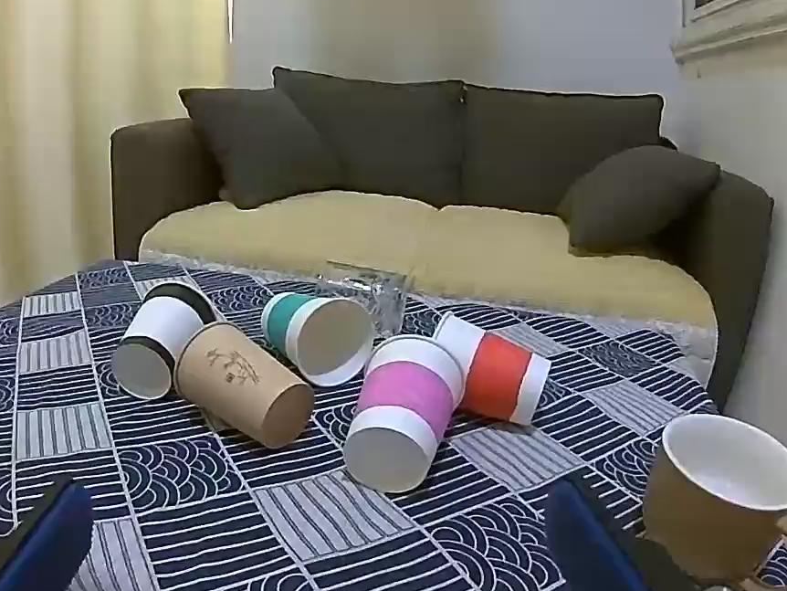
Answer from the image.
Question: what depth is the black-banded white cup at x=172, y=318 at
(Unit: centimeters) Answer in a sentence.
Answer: The black-banded white cup at x=172, y=318 lies at roughly 44.9 cm from the camera.

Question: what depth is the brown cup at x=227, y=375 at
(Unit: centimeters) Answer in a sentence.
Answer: The brown cup at x=227, y=375 lies at roughly 37.9 cm from the camera.

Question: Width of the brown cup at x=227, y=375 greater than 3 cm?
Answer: yes

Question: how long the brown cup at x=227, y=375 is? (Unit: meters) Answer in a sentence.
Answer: In real life, the brown cup at x=227, y=375 is about 0.100 m long.

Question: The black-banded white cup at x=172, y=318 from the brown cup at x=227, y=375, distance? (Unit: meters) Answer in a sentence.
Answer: A string stretched from the black-banded white cup at x=172, y=318 to the brown cup at x=227, y=375 would measure 0.099 m.

